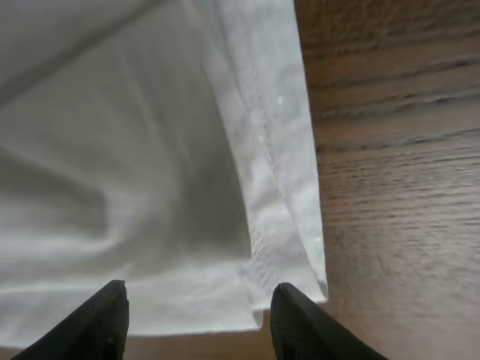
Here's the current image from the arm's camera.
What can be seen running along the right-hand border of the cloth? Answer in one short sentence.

A line of stitching runs along it.

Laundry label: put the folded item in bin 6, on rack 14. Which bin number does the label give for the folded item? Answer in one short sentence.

The label says it goes in bin 6.

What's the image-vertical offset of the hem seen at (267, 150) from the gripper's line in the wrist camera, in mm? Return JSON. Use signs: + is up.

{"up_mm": 38}

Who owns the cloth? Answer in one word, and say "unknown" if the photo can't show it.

Unknown

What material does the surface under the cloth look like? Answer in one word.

Wood

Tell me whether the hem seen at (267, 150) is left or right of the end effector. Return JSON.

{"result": "right"}

